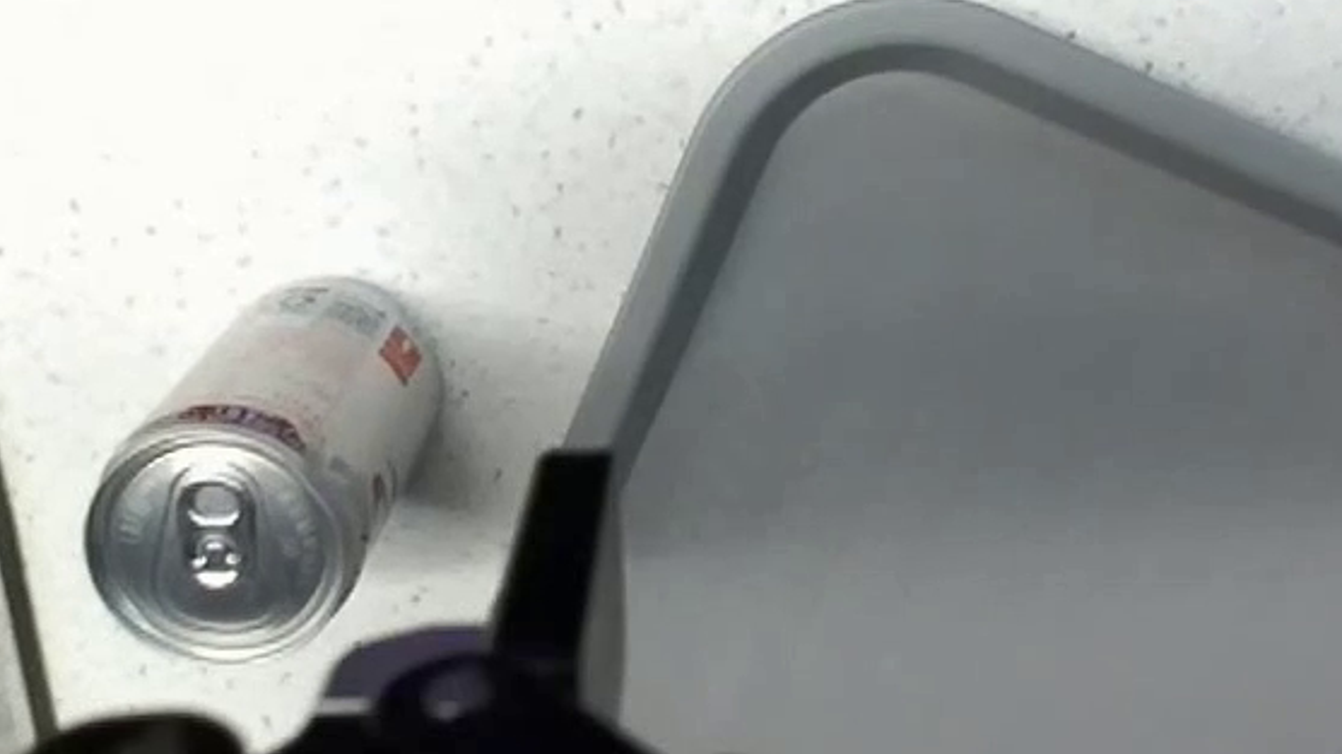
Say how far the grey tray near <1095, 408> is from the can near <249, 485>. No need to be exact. Approximately 22 cm.
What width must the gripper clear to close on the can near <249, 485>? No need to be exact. 5 cm or so.
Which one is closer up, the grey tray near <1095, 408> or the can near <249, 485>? The can, it seems.
